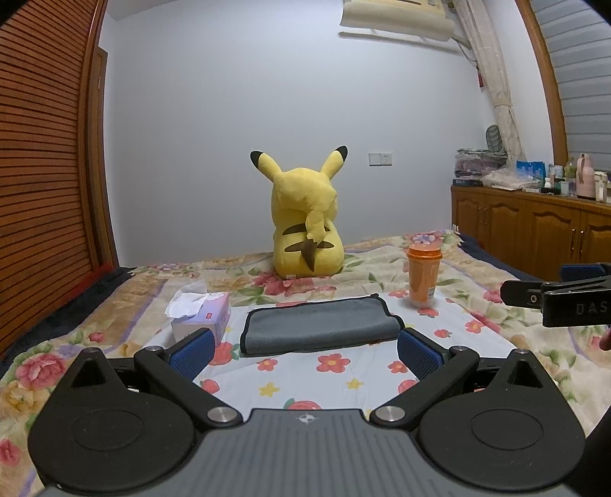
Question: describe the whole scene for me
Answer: it's a bedroom seen from behind a dark gripper, with a floral bedspread and a white printed sheet on top. a grey cloth with black edging, a tissue box and an orange lidded cup are on the bed, and a yellow plush sits with its back to the camera. there's slatted wood on the left and a wooden cabinet with odds and ends on the right.

Question: How far away does the yellow plush toy at (306, 233) sit from the point where this was shot?
Answer: 88.4 centimetres

Question: Let me know the depth of the white flowered cloth at (336, 375).
Answer: 41.2 centimetres

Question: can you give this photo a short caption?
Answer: a gripper reaches over a flowery bed with a pikachu plush sitting at the far side.

Question: Is the wooden cabinet at (535, 233) in excess of 300 centimetres from the lens?
Answer: No

